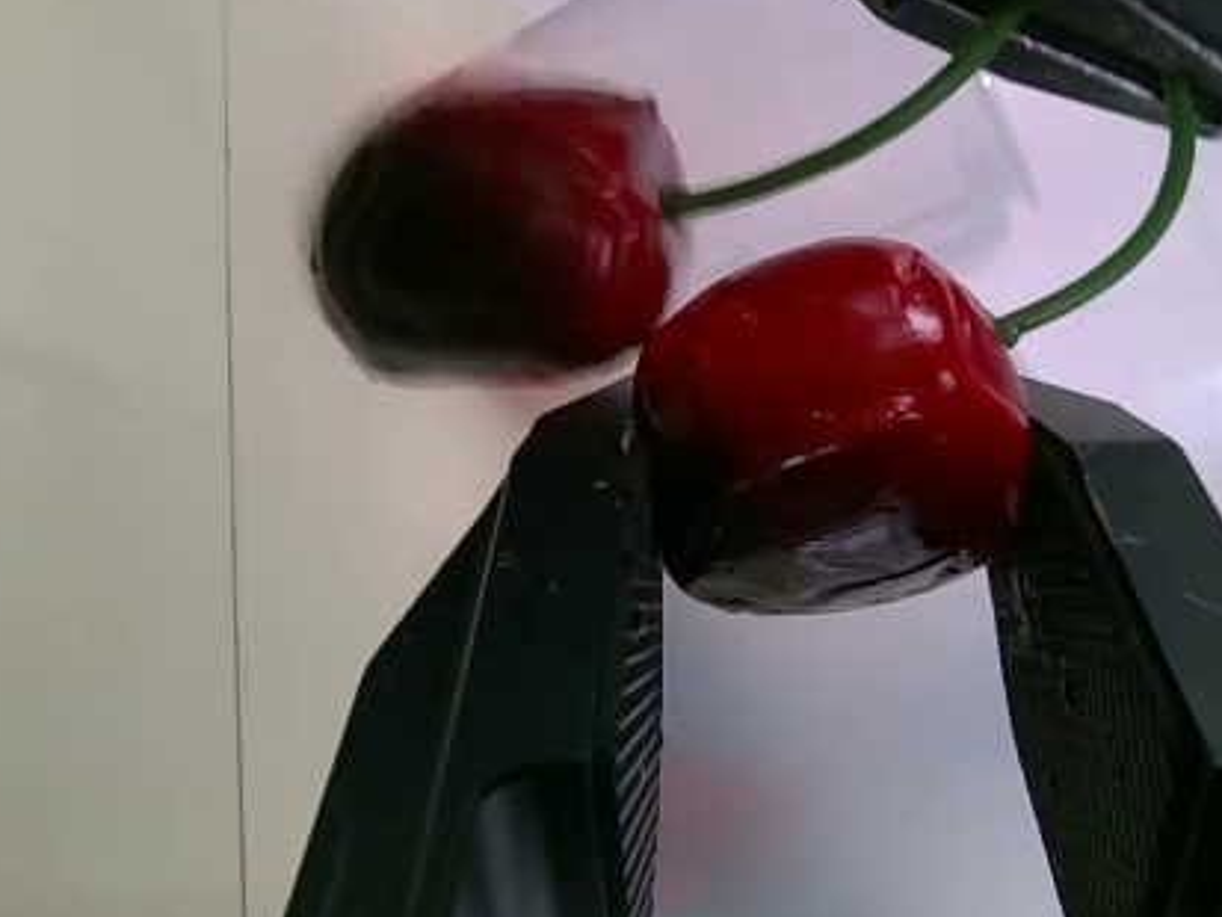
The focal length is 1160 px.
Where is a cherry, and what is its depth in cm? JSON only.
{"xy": [832, 409], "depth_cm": 7.4}
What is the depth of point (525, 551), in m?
0.08
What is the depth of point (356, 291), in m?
0.09
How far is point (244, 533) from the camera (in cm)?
35.9
